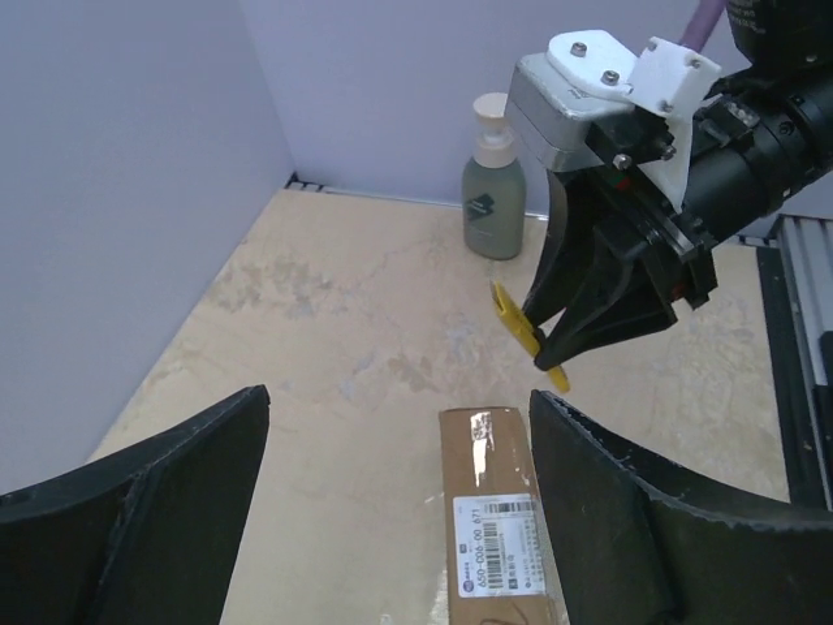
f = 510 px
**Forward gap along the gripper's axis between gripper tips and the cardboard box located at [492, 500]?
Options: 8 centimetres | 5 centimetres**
8 centimetres

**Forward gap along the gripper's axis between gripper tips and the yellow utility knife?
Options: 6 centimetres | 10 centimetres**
10 centimetres

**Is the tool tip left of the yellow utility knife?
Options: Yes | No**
Yes

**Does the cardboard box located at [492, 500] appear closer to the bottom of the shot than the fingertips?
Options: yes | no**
yes

